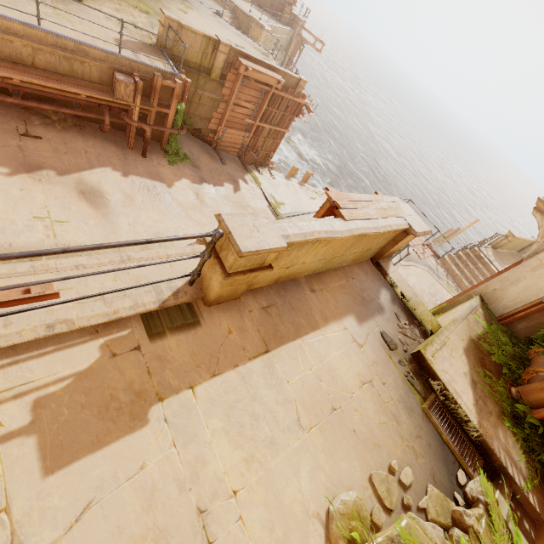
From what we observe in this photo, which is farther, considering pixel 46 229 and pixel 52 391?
pixel 46 229

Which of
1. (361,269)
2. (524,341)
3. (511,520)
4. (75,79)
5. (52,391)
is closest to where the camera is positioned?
(52,391)

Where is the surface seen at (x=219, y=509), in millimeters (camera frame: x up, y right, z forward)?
(-2020, -444, 2312)

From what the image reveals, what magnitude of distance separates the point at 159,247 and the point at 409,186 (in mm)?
50466

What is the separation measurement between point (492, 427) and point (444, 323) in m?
2.22

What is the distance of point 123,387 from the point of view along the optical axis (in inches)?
97.8

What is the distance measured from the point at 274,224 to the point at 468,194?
92.7 metres

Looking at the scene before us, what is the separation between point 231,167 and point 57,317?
14540mm

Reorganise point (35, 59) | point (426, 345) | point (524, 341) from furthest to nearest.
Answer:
1. point (35, 59)
2. point (524, 341)
3. point (426, 345)

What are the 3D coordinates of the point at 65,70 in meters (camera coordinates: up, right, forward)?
(6.34, -6.50, 8.54)

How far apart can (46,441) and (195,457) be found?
1157mm

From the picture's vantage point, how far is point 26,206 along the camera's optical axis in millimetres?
7488

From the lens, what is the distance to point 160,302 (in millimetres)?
3010

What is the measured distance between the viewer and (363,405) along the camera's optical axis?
370 centimetres

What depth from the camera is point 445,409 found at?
4.41m

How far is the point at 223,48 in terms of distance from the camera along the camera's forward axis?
11953mm

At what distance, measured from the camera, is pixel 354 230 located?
4070 millimetres

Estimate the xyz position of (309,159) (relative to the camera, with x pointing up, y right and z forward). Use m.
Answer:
(12.97, 4.35, 31.31)

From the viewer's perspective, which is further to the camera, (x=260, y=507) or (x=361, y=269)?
(x=361, y=269)

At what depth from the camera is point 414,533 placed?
9.33ft

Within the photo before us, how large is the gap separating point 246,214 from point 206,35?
12.7 meters

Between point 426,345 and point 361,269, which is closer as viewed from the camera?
point 426,345

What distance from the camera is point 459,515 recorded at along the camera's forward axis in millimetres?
3258
